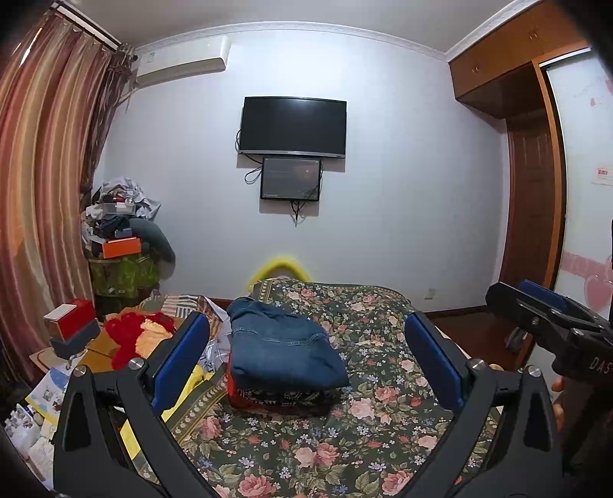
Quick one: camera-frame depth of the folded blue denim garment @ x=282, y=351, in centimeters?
Depth: 45.2cm.
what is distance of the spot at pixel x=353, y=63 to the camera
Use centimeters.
Somewhere near 142.6cm.
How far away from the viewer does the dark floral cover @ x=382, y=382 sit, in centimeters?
Roughly 47.9cm.
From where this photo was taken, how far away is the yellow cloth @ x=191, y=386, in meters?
The depth is 0.413m.
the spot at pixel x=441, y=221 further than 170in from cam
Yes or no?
no
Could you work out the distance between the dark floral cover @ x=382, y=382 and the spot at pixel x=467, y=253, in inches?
The distance is about 74.0in.
